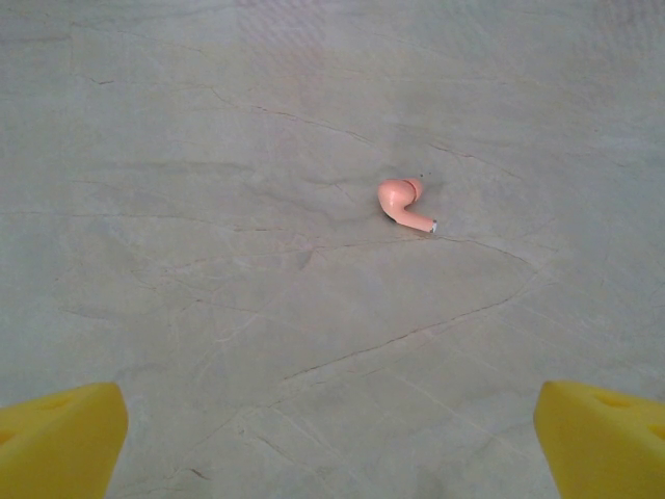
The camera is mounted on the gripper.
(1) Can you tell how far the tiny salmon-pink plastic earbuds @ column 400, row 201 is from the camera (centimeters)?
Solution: Roughly 18.7 cm
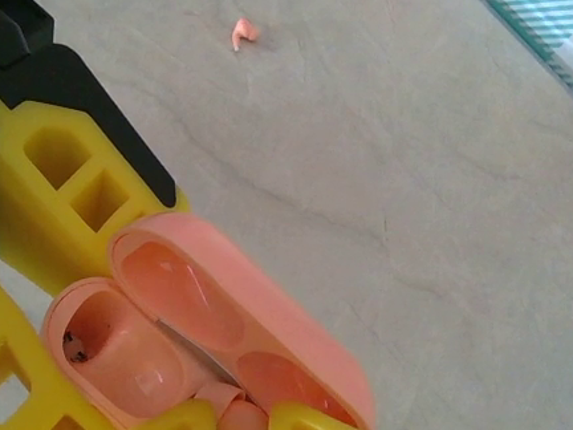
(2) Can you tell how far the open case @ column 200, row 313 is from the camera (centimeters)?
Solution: Roughly 9.7 cm
